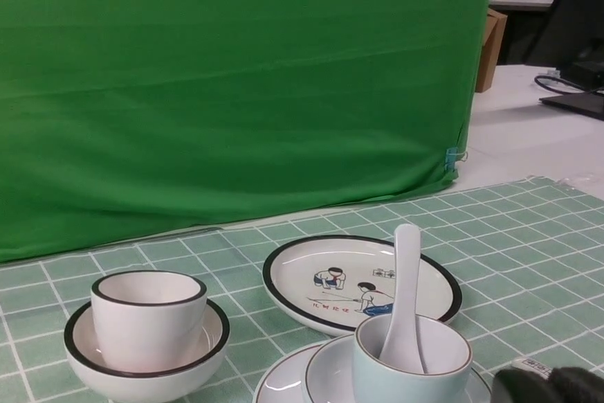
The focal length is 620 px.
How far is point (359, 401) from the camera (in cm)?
40.1
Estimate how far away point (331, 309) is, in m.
0.576
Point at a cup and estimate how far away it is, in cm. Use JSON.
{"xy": [405, 400], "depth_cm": 37.1}
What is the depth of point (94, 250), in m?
0.641
